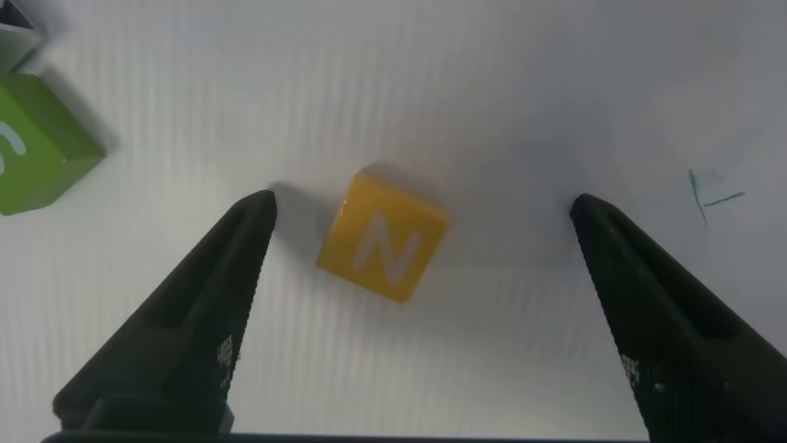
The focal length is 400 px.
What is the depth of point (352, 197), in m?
0.11
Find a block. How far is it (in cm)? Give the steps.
Location: (389, 228)
Edge pixels: (336, 216), (428, 260)
Size in pixels = sqrt((428 - 336)**2 + (260 - 216)**2) = 102 px
True size ~ 2.9 cm
Depth = focal length * true size / size in pixels = 400 * 2.9 / 102 = 11.4 cm
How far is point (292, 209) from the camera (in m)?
0.13
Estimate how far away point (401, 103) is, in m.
0.12
